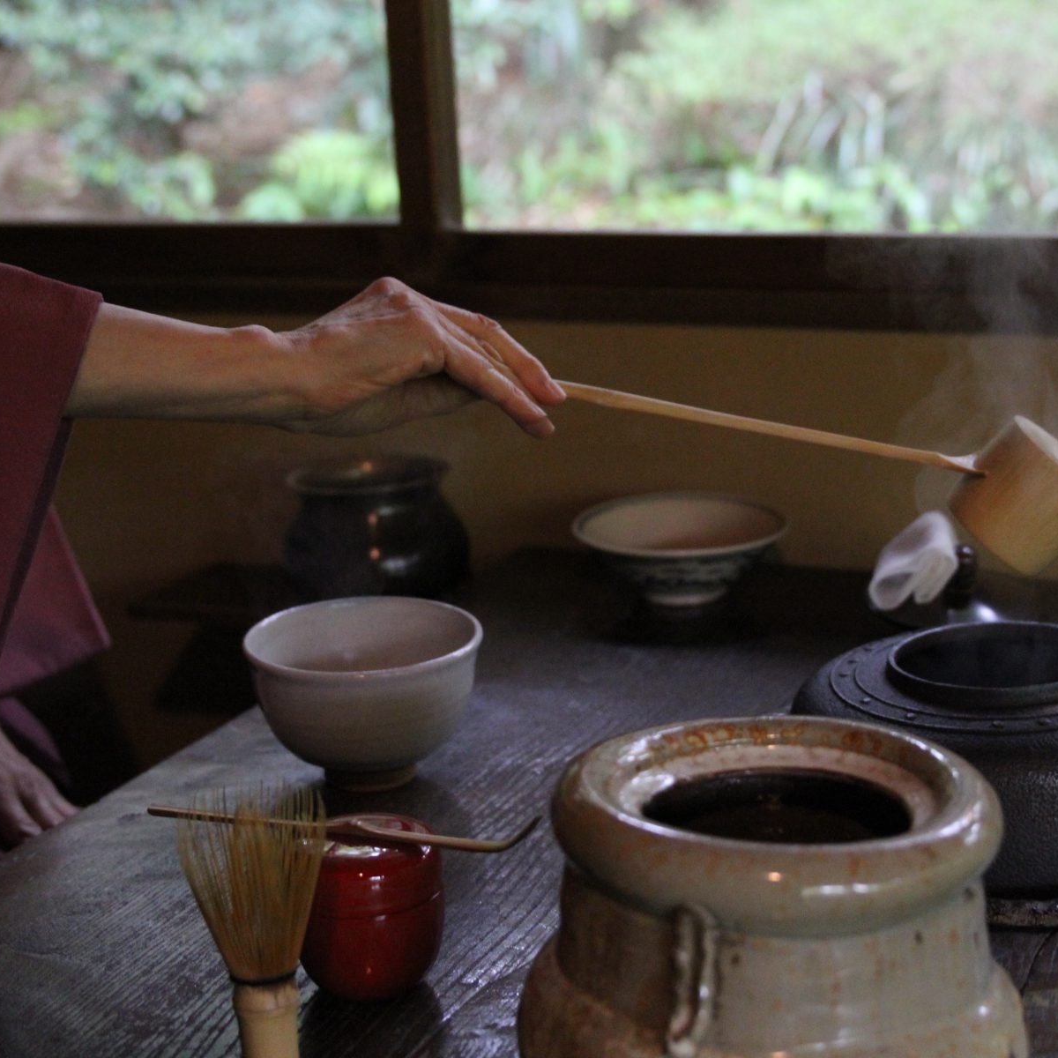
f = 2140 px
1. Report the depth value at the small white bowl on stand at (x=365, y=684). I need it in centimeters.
106.4
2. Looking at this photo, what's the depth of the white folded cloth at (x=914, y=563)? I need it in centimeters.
127.4
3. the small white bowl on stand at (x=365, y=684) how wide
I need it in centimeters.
11.1
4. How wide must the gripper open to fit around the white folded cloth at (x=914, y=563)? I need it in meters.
0.042
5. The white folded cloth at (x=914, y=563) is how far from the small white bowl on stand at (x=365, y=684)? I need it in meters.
0.374
